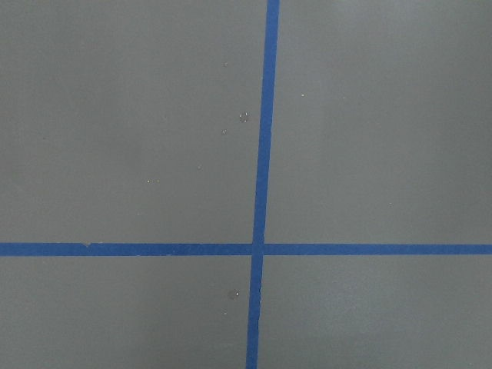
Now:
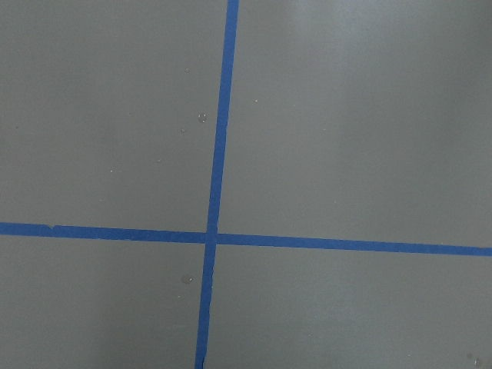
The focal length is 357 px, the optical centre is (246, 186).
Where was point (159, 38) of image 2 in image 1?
[194, 29]
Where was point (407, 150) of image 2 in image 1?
[467, 142]
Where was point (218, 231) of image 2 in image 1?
[265, 241]
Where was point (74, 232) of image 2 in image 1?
[111, 250]
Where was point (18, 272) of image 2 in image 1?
[54, 295]
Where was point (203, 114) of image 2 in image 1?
[245, 114]
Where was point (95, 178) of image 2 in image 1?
[131, 190]
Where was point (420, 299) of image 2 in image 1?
[480, 303]
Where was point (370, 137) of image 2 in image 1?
[427, 130]
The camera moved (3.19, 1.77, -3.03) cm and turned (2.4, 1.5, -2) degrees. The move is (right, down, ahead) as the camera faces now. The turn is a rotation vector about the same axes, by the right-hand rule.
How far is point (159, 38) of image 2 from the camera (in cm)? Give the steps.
In image 1: (194, 29)
Lens distortion: small
Without the rotation = (194, 29) rotated by (-2.4, -1.5, 2) degrees = (191, 44)
Disparity in x = 191 − 159 = 32 px
Pixels from centre = 191 − 246 = -55 px
Depth = (focal length × move right − pixels from centre × move ahead) ÷ disparity = (357 × 3.19 − (-55) × (-3.03)) ÷ 32 = (1138.83 − 166.65) ÷ 32 = 972.18 ÷ 32 = 30.4 cm
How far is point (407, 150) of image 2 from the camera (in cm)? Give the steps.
In image 1: (467, 142)
Lens distortion: small
Without the rotation = (467, 142) rotated by (-2.4, -1.5, 2) degrees = (455, 165)
Disparity in x = 455 − 407 = 48 px
Pixels from centre = 455 − 246 = 209 px
Depth = (focal length × move right − pixels from centre × move ahead) ÷ disparity = (357 × 3.19 − 209 × (-3.03)) ÷ 48 = (1138.83 − (-633.27)) ÷ 48 = 1772.1 ÷ 48 = 36.9 cm
